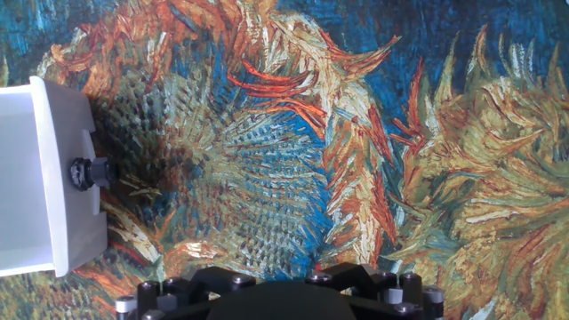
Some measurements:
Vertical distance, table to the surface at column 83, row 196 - 5 cm.
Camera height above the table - 43 cm.
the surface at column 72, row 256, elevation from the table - 8 cm.
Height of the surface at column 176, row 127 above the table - 0 cm.
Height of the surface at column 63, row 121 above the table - 7 cm.
